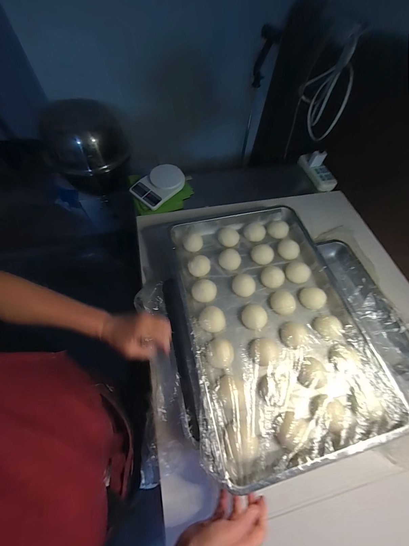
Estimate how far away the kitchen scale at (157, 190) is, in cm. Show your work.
Edges: (139, 201), (180, 169)
Actual size ~ 19.2 cm
Size in pixels = sqrt((180 - 139)**2 + (201 - 169)**2) = 52 px
Focal length ~ 210 px
Distance from the camera = focal length * actual size / size in pixels = 210 * 19.2 / 52 = 77.5 cm
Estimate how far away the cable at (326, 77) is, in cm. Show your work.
Edges: (360, 25), (307, 132)
Actual size ~ 44.6 cm
Size in pixels = sqrt((360 - 307)**2 + (132 - 25)**2) = 119 px
Distance from the camera = focal length * actual size / size in pixels = 210 * 44.6 / 119 = 78.7 cm
